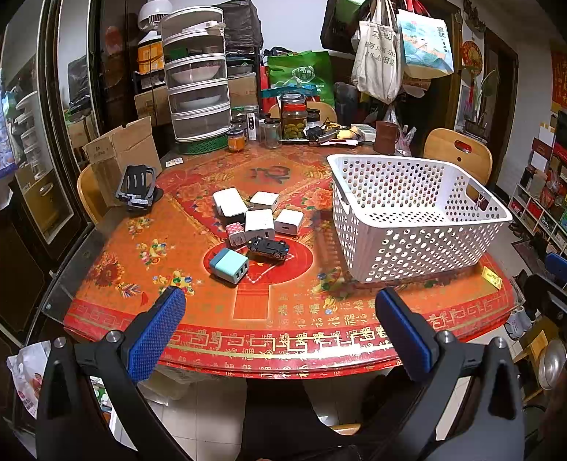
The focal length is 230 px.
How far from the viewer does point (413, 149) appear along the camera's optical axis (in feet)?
3.431

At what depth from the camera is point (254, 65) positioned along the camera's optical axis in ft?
3.242

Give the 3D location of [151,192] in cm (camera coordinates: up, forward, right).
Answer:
(9.1, 47.3, -32.0)

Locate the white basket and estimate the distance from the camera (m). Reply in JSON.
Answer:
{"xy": [415, 244], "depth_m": 0.242}

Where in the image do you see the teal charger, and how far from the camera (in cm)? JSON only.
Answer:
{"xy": [229, 265], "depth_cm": 31.2}

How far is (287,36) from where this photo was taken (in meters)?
1.137

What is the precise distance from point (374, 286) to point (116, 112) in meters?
1.442

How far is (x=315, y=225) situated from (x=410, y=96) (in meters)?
1.097

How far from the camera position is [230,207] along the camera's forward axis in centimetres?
42.4

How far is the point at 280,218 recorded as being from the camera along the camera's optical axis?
1.318 feet

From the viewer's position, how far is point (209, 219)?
45.4cm

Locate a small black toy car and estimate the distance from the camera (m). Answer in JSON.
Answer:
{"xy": [268, 246], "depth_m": 0.351}

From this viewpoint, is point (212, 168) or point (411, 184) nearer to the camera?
point (411, 184)

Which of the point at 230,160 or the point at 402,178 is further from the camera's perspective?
the point at 230,160

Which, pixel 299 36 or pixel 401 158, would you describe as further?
pixel 299 36

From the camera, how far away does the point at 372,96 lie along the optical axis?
87.1cm

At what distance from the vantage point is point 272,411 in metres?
0.354

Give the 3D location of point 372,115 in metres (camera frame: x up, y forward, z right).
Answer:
(0.622, 1.041, 0.487)

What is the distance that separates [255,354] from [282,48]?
1.672 meters

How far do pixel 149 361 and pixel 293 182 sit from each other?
53.5cm
